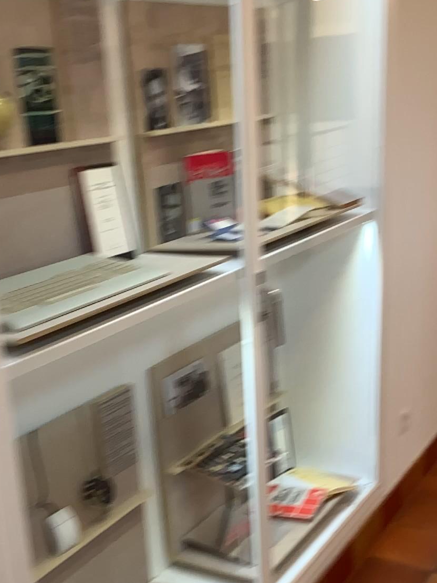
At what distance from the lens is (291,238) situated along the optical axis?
252cm

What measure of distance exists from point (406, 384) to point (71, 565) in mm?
1648

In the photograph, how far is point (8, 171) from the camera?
5.68 feet

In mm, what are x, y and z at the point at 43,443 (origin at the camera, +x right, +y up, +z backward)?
(-418, -363, -1975)

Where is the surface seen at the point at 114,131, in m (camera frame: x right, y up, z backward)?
(-0.25, 0.39, -2.08)

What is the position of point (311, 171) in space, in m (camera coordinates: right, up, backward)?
(0.31, 0.39, -2.82)

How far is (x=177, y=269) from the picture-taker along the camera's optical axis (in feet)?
6.25

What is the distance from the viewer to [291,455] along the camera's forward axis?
307cm

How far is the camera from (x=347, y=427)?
2.94 m

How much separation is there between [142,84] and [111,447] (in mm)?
974

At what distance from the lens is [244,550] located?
95.7 inches

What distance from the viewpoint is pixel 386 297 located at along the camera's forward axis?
9.92 ft

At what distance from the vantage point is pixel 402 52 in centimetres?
307

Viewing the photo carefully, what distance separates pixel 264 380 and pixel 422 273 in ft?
4.09

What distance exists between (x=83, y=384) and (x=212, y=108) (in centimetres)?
95

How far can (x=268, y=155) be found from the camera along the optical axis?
2745 mm
